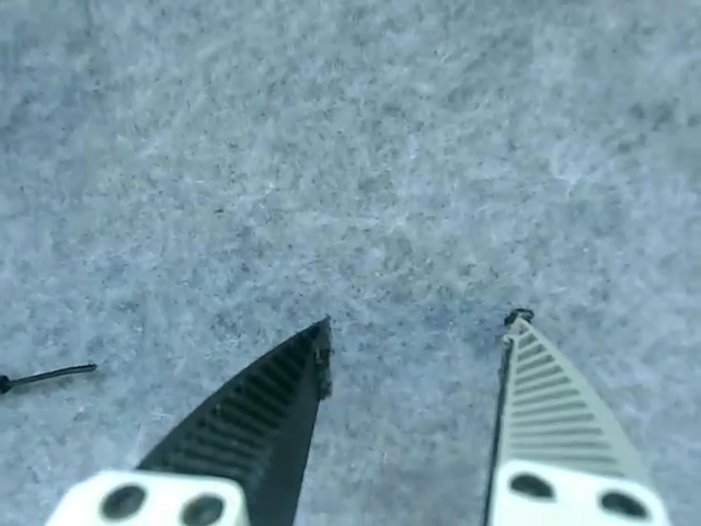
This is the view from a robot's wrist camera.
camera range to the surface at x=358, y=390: 0.13 m
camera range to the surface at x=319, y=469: 0.14 m
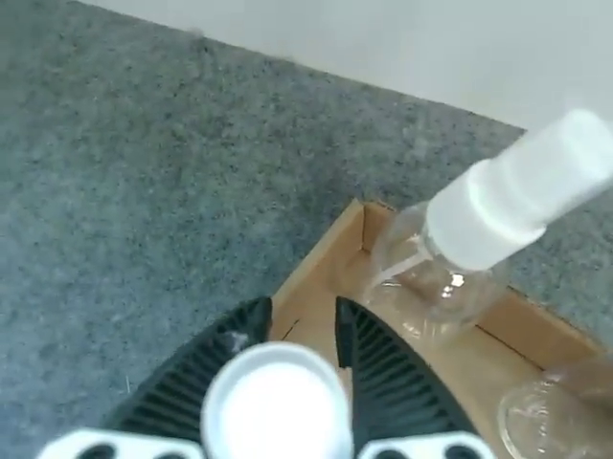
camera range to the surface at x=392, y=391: 0.09 m
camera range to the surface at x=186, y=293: 0.21 m
